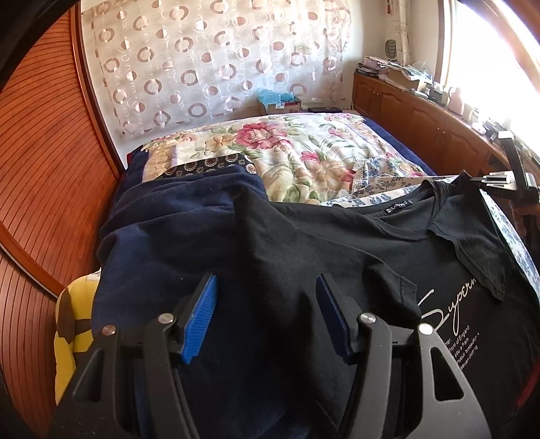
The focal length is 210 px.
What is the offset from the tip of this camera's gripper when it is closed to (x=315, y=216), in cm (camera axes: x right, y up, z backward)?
(4.5, 4.2, -6.7)

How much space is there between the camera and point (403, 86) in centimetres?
113.3

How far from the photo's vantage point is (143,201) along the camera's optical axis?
15.5 centimetres

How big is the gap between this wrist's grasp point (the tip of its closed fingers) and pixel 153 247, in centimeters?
8.6

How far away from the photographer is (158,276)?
0.400 ft

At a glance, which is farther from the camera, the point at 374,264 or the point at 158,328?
the point at 374,264

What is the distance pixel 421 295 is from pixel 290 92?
1951 millimetres

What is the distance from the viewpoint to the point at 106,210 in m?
0.686

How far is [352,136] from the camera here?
98.2 cm

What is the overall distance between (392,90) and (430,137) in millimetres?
542

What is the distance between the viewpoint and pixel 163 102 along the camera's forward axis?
54.52 inches

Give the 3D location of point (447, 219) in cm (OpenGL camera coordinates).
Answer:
(28.4, 0.8, -23.9)

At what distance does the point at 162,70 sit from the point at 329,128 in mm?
1401

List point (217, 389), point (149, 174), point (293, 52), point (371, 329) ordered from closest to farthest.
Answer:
point (371, 329) → point (217, 389) → point (149, 174) → point (293, 52)

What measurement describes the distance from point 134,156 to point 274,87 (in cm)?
134.4

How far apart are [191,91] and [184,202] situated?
69.34 inches

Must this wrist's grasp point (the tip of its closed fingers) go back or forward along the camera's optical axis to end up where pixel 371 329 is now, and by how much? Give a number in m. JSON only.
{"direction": "back", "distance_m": 0.068}

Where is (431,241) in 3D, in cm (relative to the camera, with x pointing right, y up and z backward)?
(22.1, -2.4, -21.8)

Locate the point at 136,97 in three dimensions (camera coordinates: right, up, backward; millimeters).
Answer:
(-1129, 1085, -1246)

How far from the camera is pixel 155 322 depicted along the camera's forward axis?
6.6cm

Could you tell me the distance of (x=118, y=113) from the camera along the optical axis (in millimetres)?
1281

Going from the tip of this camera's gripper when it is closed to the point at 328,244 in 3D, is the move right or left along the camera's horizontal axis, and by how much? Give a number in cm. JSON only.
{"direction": "right", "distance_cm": 5.2}

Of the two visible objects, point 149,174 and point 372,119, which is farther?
point 372,119

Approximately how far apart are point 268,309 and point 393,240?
196 millimetres

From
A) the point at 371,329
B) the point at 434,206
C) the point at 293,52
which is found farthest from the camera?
the point at 293,52

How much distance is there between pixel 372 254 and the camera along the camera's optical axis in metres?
0.196

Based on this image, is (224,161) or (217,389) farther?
(224,161)
